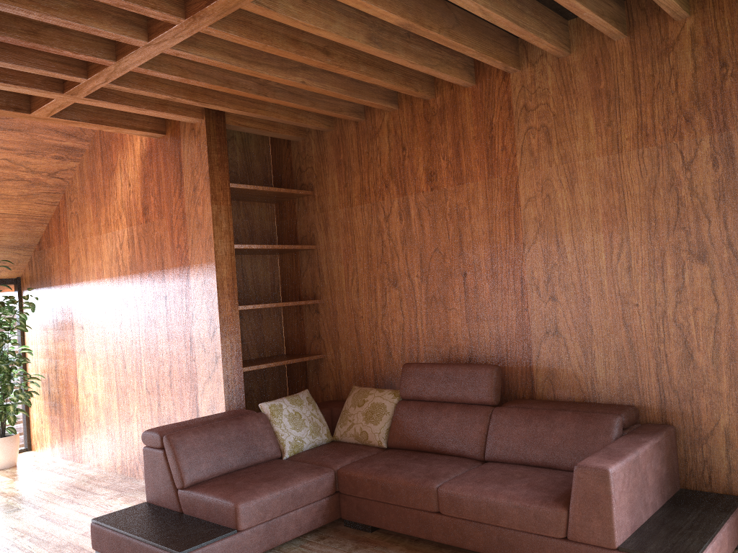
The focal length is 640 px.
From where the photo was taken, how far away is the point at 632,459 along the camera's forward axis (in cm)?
249

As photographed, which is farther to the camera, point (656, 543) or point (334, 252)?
point (334, 252)

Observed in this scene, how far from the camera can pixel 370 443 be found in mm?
3601

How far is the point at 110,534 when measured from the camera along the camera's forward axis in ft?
9.68

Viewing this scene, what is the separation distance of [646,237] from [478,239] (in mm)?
916

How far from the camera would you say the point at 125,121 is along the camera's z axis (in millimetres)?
3903

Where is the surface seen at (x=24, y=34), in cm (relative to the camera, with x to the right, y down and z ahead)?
(-143, -99, 257)

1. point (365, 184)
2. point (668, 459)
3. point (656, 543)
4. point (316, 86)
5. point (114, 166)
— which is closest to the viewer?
point (656, 543)

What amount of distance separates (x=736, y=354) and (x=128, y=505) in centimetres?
343

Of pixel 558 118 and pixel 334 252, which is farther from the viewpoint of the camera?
pixel 334 252

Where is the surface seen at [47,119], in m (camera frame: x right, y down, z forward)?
(-1.87, -0.91, 3.60)

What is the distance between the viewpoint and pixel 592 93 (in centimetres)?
313

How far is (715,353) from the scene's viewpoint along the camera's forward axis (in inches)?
111

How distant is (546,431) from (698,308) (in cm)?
88

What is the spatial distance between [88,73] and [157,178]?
1.20m

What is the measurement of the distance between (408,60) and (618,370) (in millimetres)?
1819

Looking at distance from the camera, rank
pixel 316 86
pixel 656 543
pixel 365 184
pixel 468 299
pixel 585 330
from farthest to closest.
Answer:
pixel 365 184 > pixel 468 299 > pixel 316 86 > pixel 585 330 > pixel 656 543

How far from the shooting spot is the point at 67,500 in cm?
408

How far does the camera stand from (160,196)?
4.18 m

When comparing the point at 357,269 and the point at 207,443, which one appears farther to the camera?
the point at 357,269

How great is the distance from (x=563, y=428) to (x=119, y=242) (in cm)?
328

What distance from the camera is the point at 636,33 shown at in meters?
2.99

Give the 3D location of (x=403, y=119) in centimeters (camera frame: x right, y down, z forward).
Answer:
(15, -99, 391)
